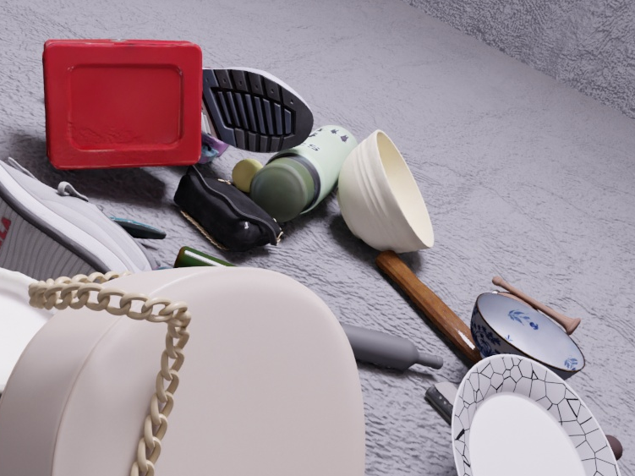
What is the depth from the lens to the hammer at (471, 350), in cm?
78.2
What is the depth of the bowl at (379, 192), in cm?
91.9
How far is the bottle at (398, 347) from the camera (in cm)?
72.3
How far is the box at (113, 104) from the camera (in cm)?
78.5
